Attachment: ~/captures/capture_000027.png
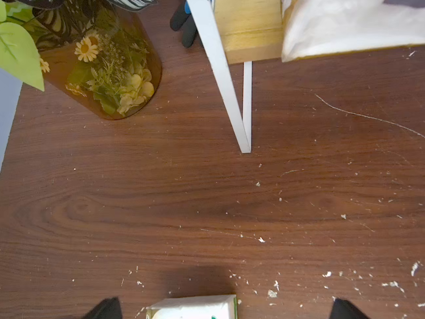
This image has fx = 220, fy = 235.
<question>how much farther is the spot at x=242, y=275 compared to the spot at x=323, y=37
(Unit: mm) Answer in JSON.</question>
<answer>{"value_mm": 133}</answer>
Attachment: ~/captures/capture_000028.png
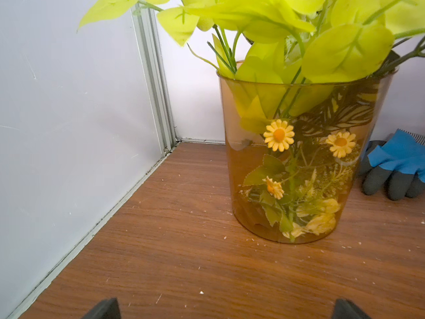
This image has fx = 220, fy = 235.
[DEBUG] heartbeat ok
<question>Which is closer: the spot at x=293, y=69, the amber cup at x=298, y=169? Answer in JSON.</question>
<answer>{"value": "spot at x=293, y=69"}</answer>
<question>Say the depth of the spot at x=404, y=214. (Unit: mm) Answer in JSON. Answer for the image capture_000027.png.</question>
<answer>{"value_mm": 233}</answer>
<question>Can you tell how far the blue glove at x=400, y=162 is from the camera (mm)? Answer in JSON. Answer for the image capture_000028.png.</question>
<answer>{"value_mm": 327}</answer>
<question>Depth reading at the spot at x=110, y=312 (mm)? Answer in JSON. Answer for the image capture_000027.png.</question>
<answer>{"value_mm": 83}</answer>
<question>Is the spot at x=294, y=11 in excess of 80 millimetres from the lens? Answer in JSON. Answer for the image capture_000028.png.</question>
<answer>{"value": true}</answer>
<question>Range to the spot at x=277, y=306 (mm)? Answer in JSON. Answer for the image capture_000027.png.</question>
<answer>{"value_mm": 234}</answer>
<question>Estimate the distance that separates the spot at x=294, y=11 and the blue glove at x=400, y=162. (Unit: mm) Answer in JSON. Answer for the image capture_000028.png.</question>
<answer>{"value_mm": 326}</answer>
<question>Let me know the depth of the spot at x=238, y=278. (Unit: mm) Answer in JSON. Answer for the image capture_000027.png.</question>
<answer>{"value_mm": 253}</answer>
